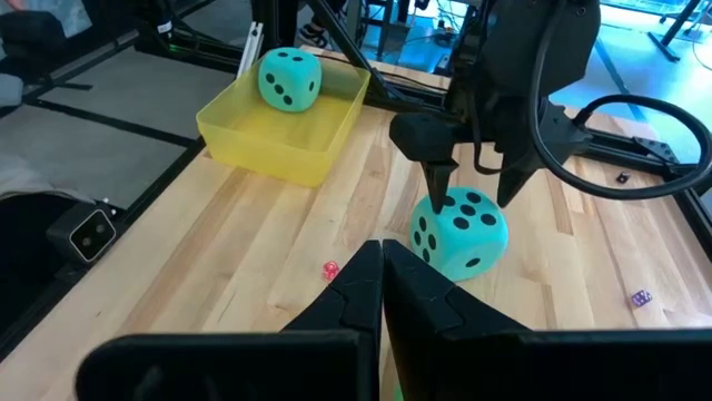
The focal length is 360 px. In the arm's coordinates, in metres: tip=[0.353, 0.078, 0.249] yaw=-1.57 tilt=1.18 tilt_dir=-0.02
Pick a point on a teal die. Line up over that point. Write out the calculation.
Teal die: at (458, 237)
Spot straight below the gripper: below the picture
Offset right in the picture ≈ 0.106 m
Offset up in the picture ≈ 0.172 m
Picture right, in the arm's axes = (cos(yaw), sin(yaw)) = (cos(-1.57), sin(-1.57)) = (0.001, -1.000)
Picture up, in the arm's axes = (-sin(yaw), cos(yaw)) = (1.000, 0.001)
Move = offset right × picture right + offset up × picture up = 0.106 × (0.001, -1.000) + 0.172 × (1.000, 0.001) = (0.172, -0.106) m
Goal = tip + move = (0.353, 0.078) + (0.172, -0.106) = (0.525, -0.028) m
Length of the move = √(0.172² + (-0.106)²) = 0.202 m
Lined up before the move (within 0.02 m)? 0.202 ≥ 0.02, so no
